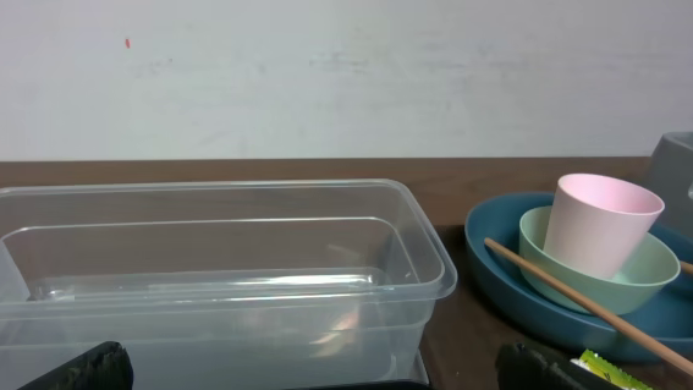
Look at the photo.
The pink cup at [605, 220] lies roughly 313mm from the fingertips.
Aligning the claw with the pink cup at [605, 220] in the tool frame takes 228mm to the right and 62mm down.
